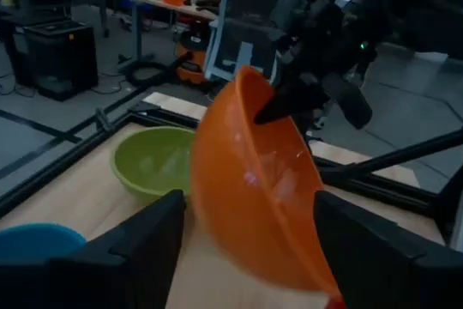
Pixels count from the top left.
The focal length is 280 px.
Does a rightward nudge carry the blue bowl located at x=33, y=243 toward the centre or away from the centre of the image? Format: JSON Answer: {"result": "toward the centre"}
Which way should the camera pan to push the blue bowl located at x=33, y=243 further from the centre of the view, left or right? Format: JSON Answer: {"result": "right"}
